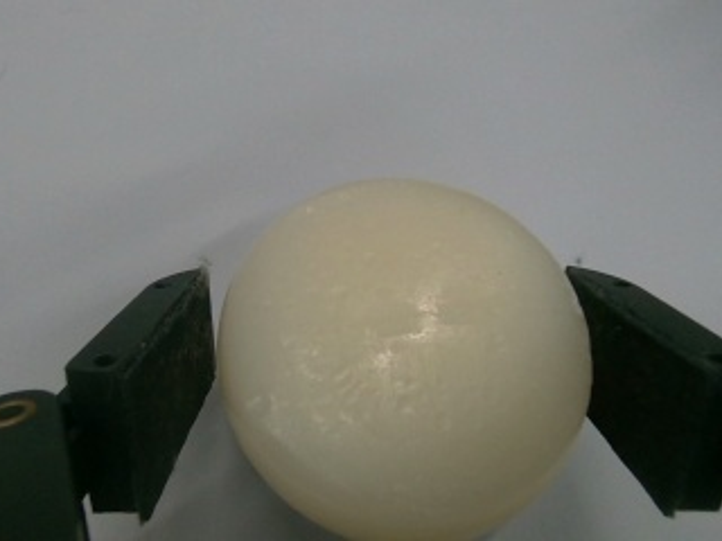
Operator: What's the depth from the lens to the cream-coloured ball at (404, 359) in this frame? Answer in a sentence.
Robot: The photo places the cream-coloured ball at (404, 359) at a depth of 6.7 centimetres.
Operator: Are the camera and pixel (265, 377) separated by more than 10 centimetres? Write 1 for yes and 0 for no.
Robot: 0
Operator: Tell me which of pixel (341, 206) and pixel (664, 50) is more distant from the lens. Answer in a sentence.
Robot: Seen from the camera, of pixel (341, 206) and pixel (664, 50) the further one is pixel (664, 50).
